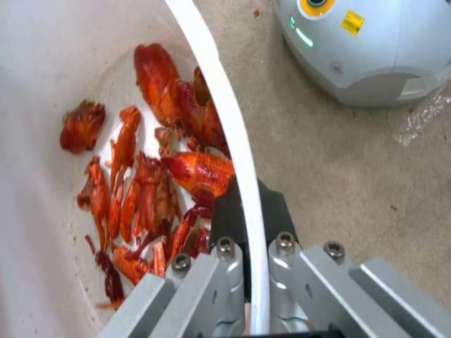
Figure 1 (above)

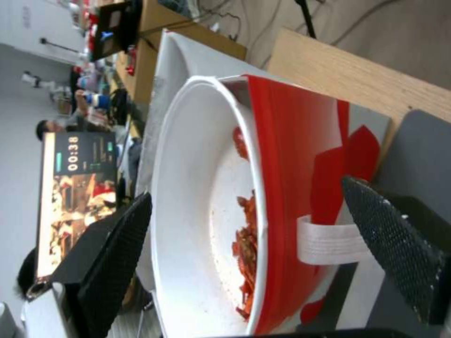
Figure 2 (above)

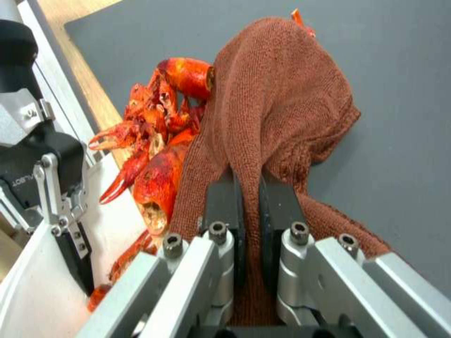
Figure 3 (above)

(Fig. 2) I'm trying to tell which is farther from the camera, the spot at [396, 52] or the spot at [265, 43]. spot at [265, 43]
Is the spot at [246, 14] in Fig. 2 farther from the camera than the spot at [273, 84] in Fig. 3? Yes.
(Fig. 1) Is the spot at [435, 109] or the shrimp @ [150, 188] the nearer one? shrimp @ [150, 188]
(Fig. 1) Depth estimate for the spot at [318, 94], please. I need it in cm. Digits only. 75.3
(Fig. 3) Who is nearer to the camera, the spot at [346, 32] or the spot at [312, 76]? spot at [312, 76]
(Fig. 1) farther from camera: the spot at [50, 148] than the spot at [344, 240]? No.
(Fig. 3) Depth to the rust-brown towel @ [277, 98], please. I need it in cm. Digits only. 15.0
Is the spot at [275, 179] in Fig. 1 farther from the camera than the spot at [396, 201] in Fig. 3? Yes.
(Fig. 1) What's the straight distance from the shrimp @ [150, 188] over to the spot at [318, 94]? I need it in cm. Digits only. 71.0
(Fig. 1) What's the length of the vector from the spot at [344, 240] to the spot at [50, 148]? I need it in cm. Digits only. 74.1
